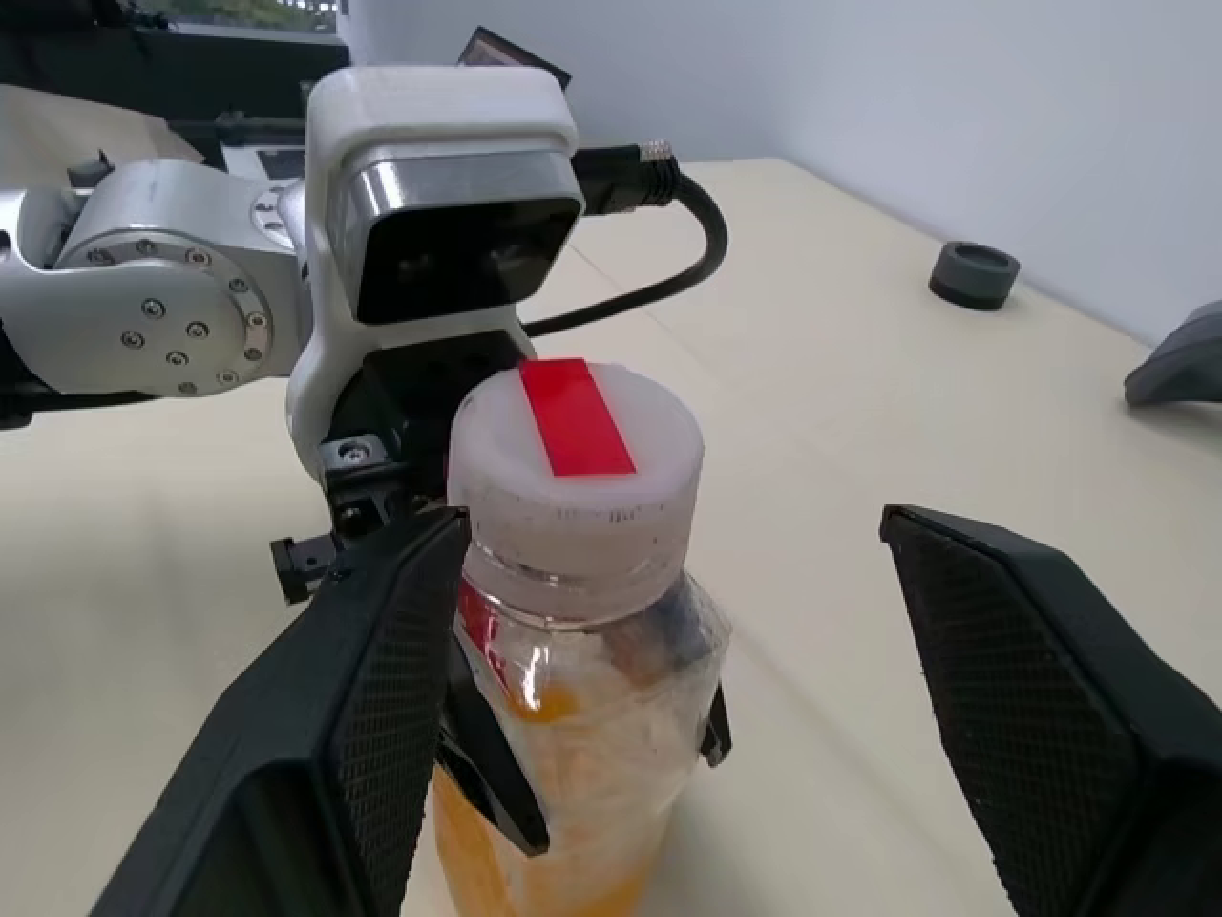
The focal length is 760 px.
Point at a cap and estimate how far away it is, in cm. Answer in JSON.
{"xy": [566, 545], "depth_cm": 11.8}
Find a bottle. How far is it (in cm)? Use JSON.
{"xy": [592, 640], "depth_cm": 12.9}
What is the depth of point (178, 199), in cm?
19.0
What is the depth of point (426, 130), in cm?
12.3
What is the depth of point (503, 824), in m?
0.139
